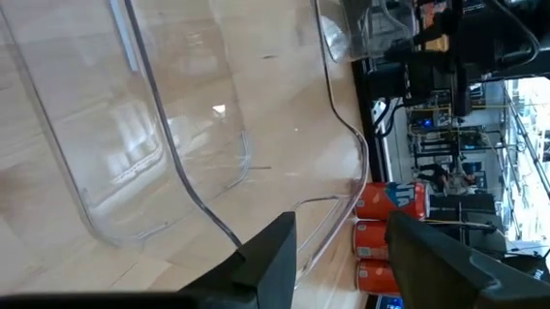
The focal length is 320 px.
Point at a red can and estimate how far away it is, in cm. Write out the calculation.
Location: (385, 198)
Opposite edges: (358, 200), (428, 200)
Apparent size = 428 - 358 = 70 px
Actual size ~ 11.1 cm
Distance = focal length * actual size / apparent size = 320 * 11.1 / 70 = 50.7 cm
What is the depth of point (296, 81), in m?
0.39
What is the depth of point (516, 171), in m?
4.10
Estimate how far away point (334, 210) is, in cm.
48.2
